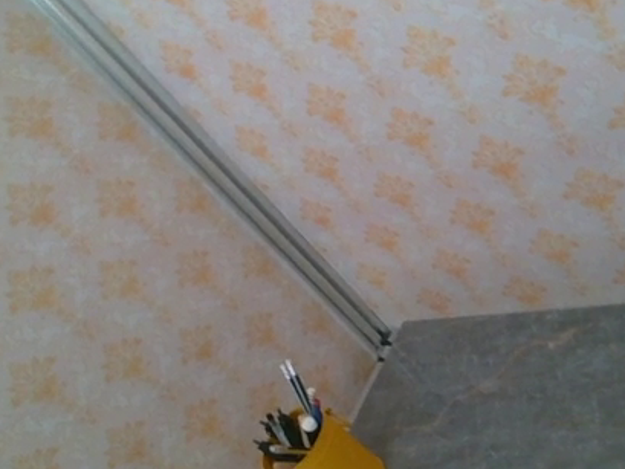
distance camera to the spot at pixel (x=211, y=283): 0.787 m
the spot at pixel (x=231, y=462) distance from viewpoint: 0.759 m
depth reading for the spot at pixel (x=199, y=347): 0.761 m
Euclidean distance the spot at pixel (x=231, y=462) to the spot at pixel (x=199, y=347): 0.154 m
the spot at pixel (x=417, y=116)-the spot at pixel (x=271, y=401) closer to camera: the spot at pixel (x=417, y=116)
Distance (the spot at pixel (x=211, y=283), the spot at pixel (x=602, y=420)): 0.492 m
